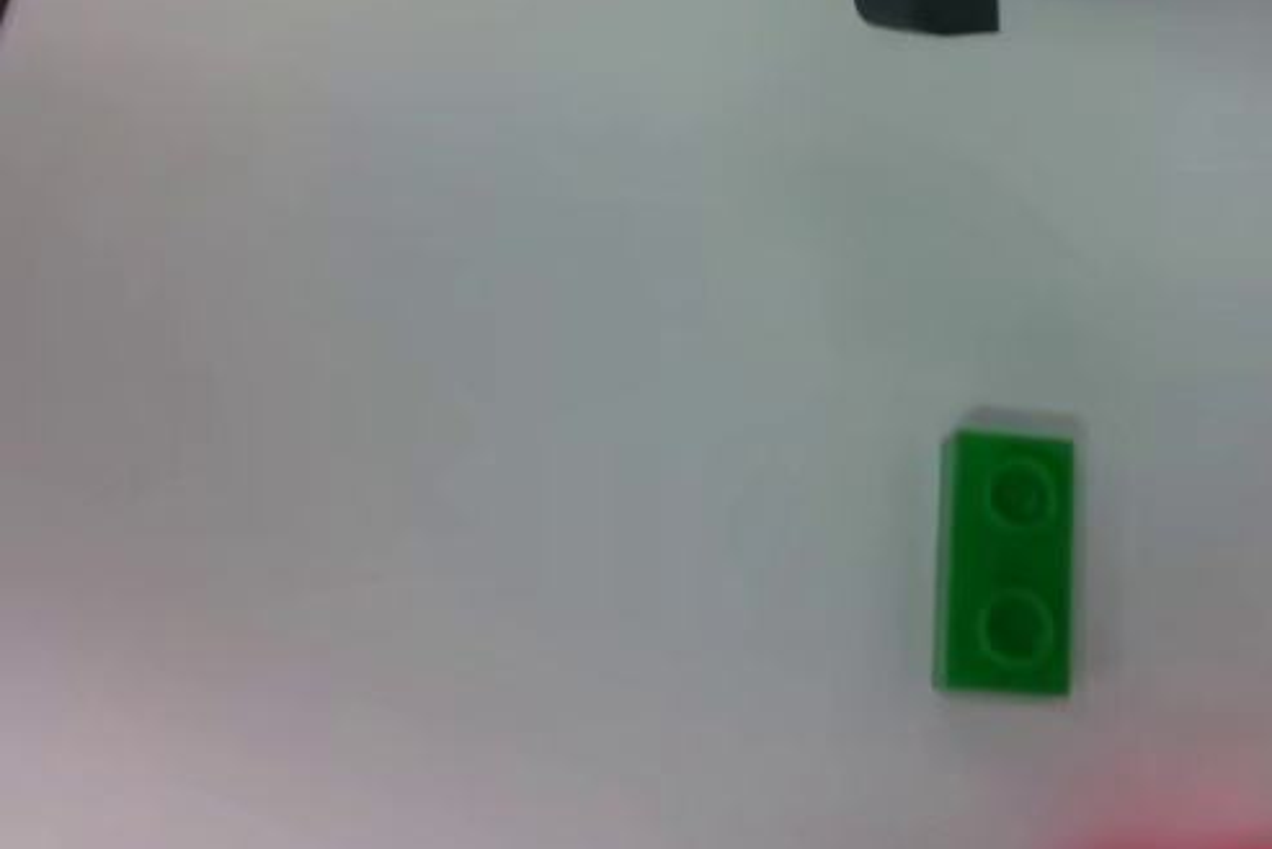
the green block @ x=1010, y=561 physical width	0.017m
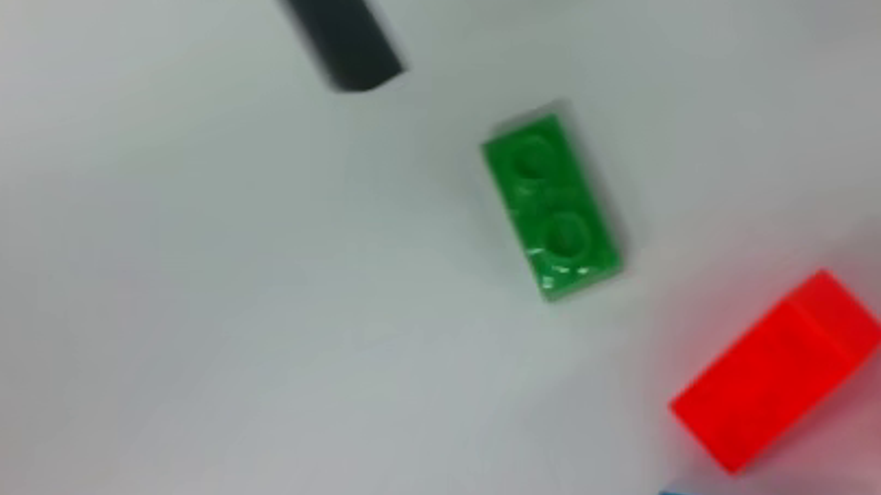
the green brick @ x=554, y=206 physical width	0.015m
